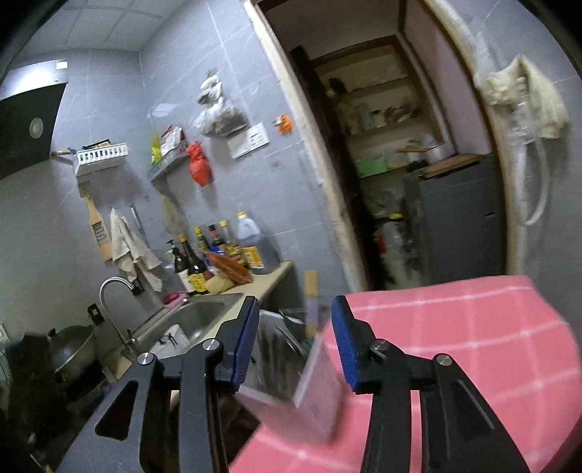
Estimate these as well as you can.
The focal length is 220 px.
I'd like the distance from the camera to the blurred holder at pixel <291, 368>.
24.3cm
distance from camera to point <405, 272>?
162.0cm
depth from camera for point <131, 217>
81.5cm
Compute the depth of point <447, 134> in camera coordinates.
129.5cm
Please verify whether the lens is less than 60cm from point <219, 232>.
nope
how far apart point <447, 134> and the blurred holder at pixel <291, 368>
190.7cm
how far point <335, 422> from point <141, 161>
122.5cm
